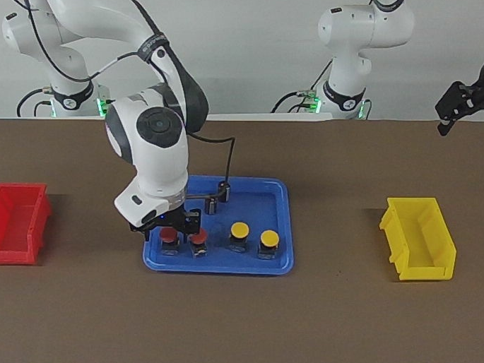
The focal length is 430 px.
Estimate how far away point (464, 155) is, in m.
1.186
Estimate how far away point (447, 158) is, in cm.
117.8
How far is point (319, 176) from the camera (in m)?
1.134
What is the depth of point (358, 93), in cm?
128.6
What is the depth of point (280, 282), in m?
0.957
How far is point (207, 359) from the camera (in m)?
0.857
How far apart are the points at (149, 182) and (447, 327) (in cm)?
68.9
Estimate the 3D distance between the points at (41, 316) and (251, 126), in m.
0.736
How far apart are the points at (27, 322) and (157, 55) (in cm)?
59.3
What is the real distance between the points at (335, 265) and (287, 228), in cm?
13.5
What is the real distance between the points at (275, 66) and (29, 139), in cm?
110.6
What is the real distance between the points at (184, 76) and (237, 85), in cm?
124.2
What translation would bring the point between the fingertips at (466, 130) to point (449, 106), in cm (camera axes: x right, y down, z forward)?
-7.0, -2.4, -7.2
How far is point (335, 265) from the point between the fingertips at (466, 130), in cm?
38.7
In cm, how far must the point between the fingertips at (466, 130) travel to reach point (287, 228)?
41.3
